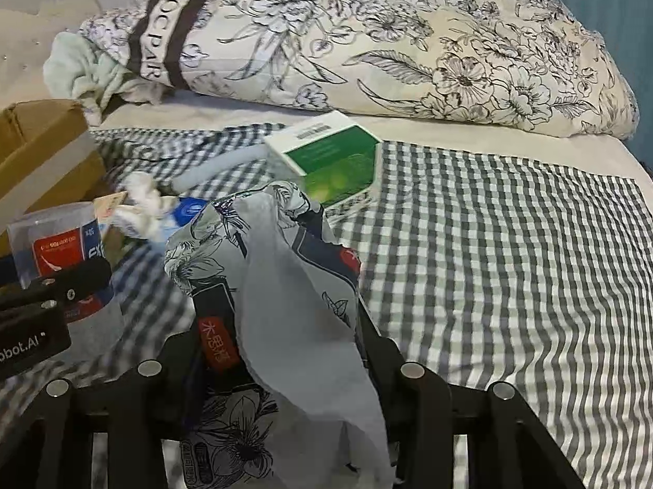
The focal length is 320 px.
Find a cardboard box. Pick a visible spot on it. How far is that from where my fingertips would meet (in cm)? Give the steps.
Where the fingertips would meet: pixel (284, 313), depth: about 12.9 cm
Cardboard box: pixel (329, 153), depth: about 27.5 cm
Forward = object depth - fingertip depth = 27.5 - 12.9 = 14.6 cm
Right of the fingertips: about 4.0 cm
Down from the fingertips: about -9.9 cm
Total distance = sqrt(forward^2 + right^2 + down^2) = sqrt(14.6^2 + 4.0^2 + (-9.9)^2) = 18.1 cm
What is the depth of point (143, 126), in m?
0.564
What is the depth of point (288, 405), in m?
0.065
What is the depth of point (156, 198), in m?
0.322
